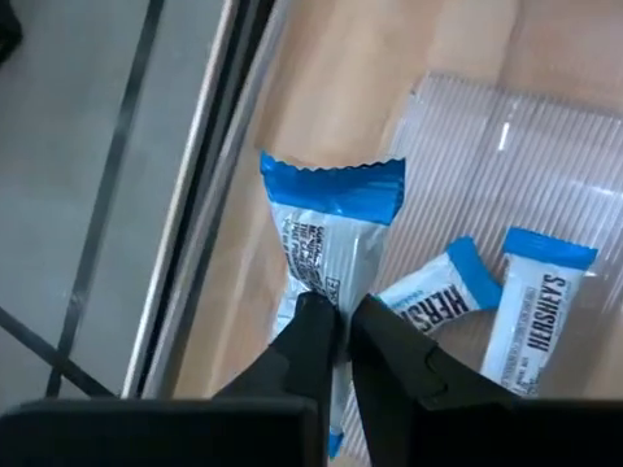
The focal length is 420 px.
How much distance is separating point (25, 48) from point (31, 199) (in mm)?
668

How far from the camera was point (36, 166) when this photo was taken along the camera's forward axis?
174.6cm

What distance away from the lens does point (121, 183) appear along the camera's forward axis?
153.5cm

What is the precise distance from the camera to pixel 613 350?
7.00 inches

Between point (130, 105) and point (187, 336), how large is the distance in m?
1.49

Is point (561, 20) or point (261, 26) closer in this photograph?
point (561, 20)

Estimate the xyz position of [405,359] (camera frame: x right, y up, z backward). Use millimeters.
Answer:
(16, -21, -69)

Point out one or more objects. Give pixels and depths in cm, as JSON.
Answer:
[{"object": "blue-and-white bar", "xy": [331, 240], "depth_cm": 9.6}]

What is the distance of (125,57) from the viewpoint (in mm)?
1549

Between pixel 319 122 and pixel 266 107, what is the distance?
1.48 inches

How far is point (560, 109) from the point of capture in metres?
0.19

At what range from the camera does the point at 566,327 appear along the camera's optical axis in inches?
7.18

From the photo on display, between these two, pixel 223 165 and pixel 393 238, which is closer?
pixel 393 238

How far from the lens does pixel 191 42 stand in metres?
1.42

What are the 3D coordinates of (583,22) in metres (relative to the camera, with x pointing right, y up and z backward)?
(0.120, 0.093, -0.187)

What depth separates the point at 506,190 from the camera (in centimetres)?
19.6

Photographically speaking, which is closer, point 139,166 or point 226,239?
point 226,239

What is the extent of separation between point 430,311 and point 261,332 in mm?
103
